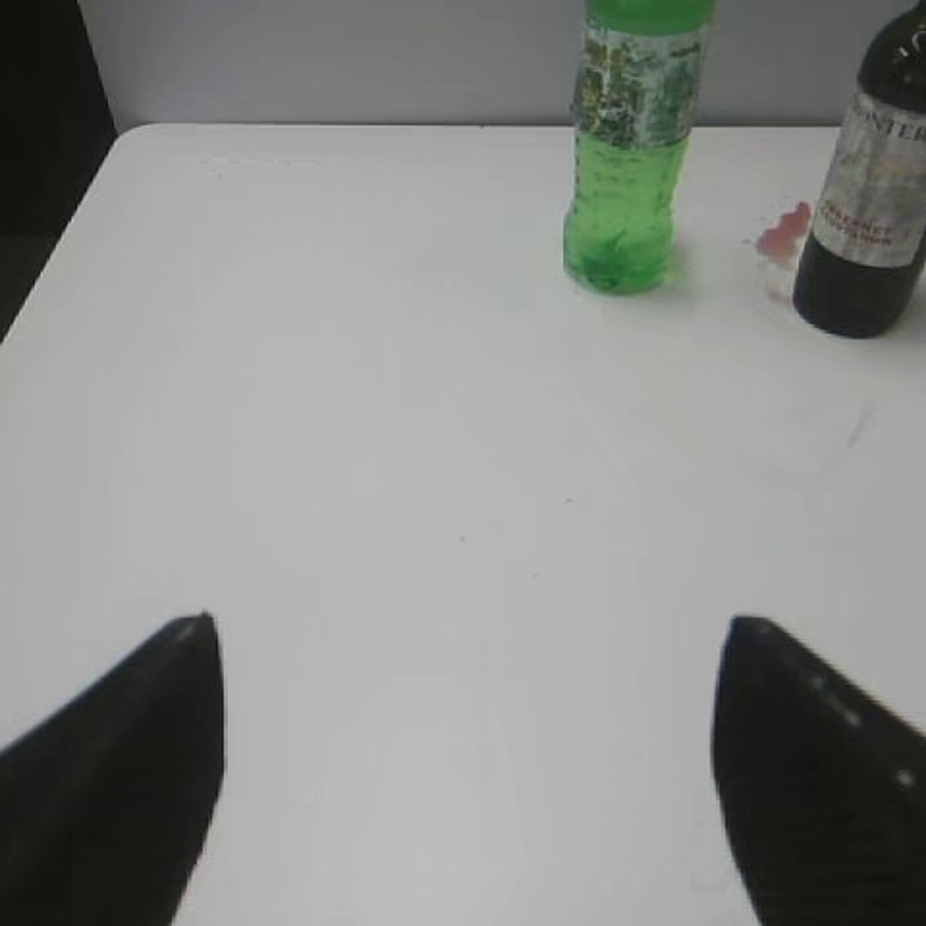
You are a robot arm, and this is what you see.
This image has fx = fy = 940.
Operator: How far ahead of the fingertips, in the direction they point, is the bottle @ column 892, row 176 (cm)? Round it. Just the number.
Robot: 34
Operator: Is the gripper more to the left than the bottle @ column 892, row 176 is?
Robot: yes
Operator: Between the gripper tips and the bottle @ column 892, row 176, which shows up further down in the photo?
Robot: the gripper tips
